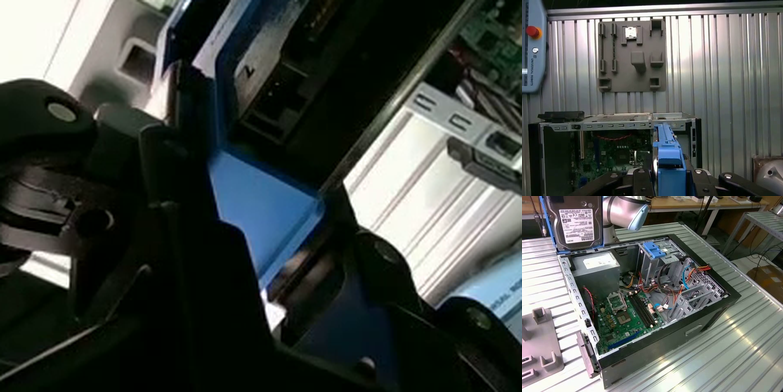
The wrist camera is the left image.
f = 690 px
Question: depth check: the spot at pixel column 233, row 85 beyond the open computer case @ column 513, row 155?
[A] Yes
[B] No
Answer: B

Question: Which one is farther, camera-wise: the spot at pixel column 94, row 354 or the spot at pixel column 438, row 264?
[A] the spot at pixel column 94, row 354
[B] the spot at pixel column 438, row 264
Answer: B

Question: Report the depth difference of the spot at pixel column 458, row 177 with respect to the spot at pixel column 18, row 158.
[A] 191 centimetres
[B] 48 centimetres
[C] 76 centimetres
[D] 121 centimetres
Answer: B

